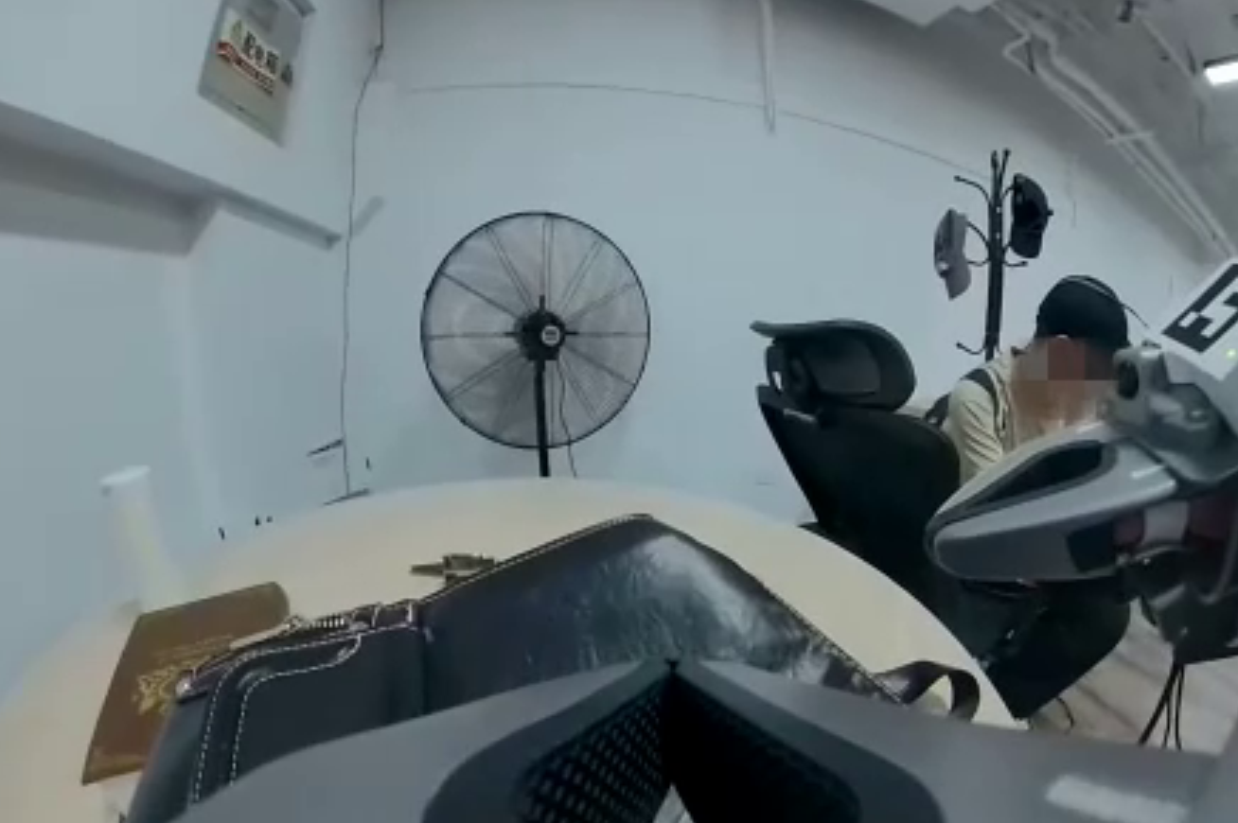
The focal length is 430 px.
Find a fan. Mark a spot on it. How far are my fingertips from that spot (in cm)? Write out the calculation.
Where the fingertips would meet: pixel (693, 655), depth ≈ 11.0 cm
Fan: pixel (535, 330), depth ≈ 130.4 cm
Forward = object depth - fingertip depth = 130.4 - 11.0 = 119.4 cm
Right of the fingertips ≈ -41.9 cm
Down from the fingertips ≈ -46.5 cm
Straight-line distance = √(forward² + right² + down²) = √(119.4² + (-41.9)² + (-46.5)²) = 134.8 cm
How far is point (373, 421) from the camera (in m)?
1.454
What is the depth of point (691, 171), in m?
1.540
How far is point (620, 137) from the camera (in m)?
1.445
